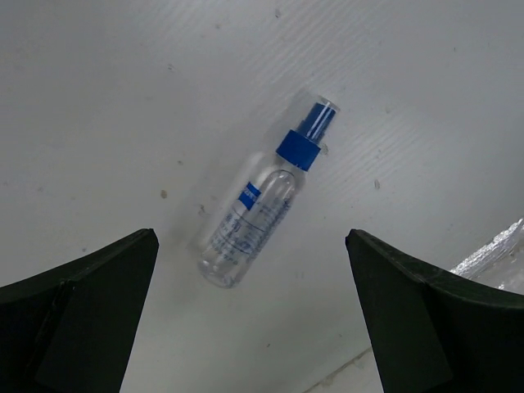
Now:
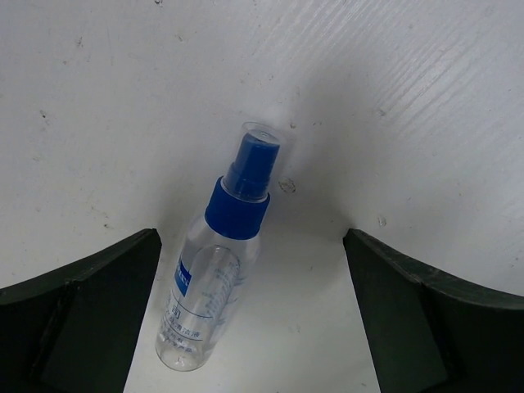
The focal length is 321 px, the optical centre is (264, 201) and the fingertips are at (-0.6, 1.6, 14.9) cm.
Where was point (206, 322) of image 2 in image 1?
[259, 235]
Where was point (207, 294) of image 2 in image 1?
[267, 208]
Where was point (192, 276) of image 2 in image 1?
[261, 192]
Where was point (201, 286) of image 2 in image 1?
[265, 201]
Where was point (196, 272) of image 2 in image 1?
[264, 190]
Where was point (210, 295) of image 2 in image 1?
[269, 210]
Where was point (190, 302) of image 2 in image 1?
[252, 215]
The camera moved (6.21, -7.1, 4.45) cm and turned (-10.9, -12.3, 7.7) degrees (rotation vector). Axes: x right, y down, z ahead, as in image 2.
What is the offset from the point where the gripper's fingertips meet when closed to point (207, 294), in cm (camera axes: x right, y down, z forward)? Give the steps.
Match in image 1: (267, 208)
Lens distortion: small
Corrected for the turn = (267, 208) rotated by (10.9, 12.3, -7.7) degrees = (334, 140)
Parallax in y = 140 − 294 = -154 px
Pixels from centre = 140 − 201 = -61 px
Depth = (focal length × move down − pixels from centre × move ahead) ÷ parallax = (321 × (-7.1) − (-61) × 4.45) ÷ (-154) = (-2279.1 − (-271.45)) ÷ (-154) = -2007.65 ÷ (-154) = 13.0 cm
Right of the camera = (x − centre x) × depth ÷ focal length = (207 − 264) × 13.0 ÷ 321 = -2.3 cm
Down from the camera = (y − centre y) × depth ÷ focal length = (294 − 201) × 13.0 ÷ 321 = 3.8 cm
From the fingertips = (right, down, depth) − fingertips = (-2.3, 3.8, 13.0) − (-0.6, 1.6, 14.9) = (-1.7, 2.2, -1.9) cm
Is that point where the fingertips would close? maybe
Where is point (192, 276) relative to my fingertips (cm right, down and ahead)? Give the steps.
Match in image 1: (261, 192)
Lens distortion: small
Corrected for the turn = (261, 192) rotated by (10.9, 12.3, -7.7) degrees = (326, 125)
Parallax in y = 125 − 276 = -151 px
Pixels from centre = 125 − 201 = -76 px
Depth = (focal length × move down − pixels from centre × move ahead) ÷ parallax = (321 × (-7.1) − (-76) × 4.45) ÷ (-151) = (-2279.1 − (-338.2)) ÷ (-151) = -1940.9 ÷ (-151) = 12.9 cm
Right of the camera = (x − centre x) × depth ÷ focal length = (192 − 264) × 12.9 ÷ 321 = -2.9 cm
Down from the camera = (y − centre y) × depth ÷ focal length = (276 − 201) × 12.9 ÷ 321 = 3.0 cm
From the fingertips = (right, down, depth) − fingertips = (-2.9, 3.0, 12.9) − (-0.6, 1.6, 14.9) = (-2.3, 1.4, -2.0) cm
Is that point where the fingertips would close? maybe
